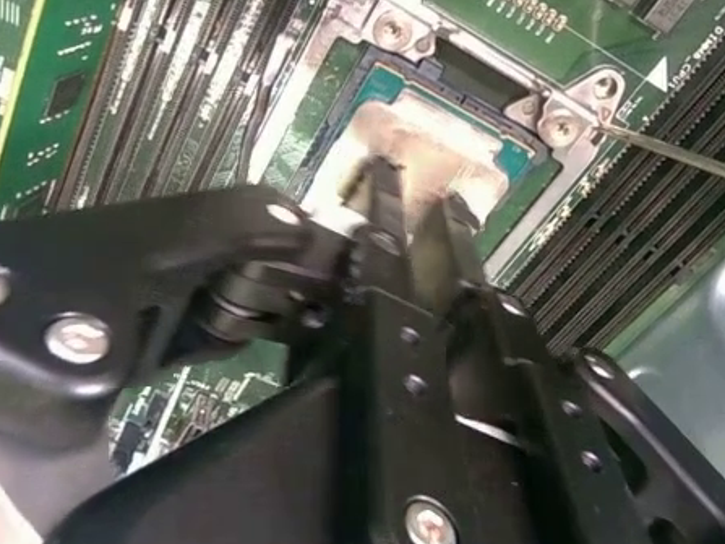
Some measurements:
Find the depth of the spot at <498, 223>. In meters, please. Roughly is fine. 0.17 meters
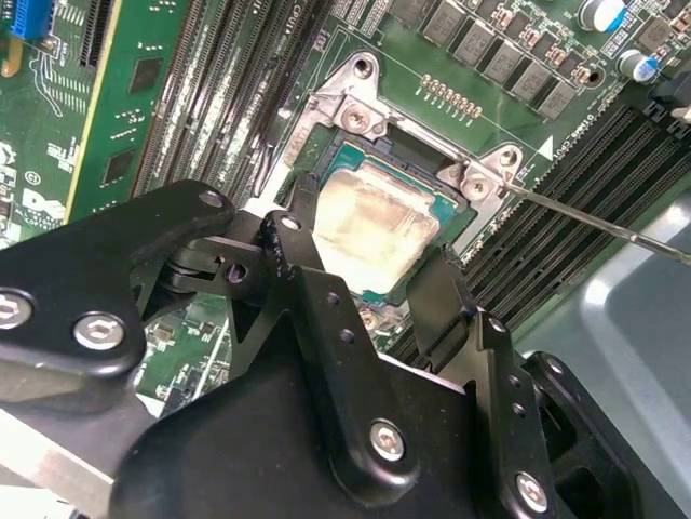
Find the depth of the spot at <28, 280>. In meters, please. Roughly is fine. 0.06 meters
